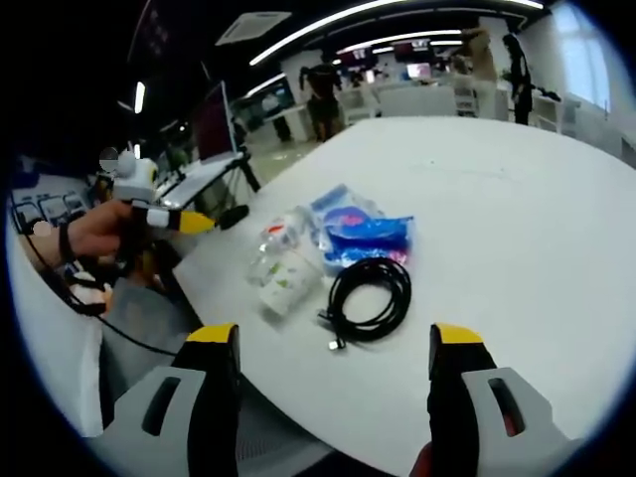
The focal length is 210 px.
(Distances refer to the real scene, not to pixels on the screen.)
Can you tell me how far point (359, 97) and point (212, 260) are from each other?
2.790 metres

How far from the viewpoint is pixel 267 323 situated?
10.88 inches

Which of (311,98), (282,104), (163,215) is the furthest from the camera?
(282,104)

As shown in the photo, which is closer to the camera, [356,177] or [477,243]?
[477,243]

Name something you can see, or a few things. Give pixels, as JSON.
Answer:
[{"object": "cable", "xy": [370, 295]}]

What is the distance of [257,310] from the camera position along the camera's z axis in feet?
0.981

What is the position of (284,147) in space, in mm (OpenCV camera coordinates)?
(-928, -1847, 4223)

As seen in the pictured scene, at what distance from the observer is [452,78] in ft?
6.659

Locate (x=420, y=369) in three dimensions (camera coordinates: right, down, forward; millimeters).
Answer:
(97, 142, 171)

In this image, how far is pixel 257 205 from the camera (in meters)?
0.591

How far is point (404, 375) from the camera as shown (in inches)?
6.78

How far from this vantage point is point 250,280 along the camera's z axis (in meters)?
0.356

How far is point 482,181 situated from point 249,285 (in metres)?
0.520

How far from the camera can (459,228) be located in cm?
29.6

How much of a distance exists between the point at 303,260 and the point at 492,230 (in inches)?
11.86

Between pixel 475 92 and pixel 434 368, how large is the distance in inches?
128.89

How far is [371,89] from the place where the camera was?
7.475 feet

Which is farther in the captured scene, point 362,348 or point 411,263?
point 411,263
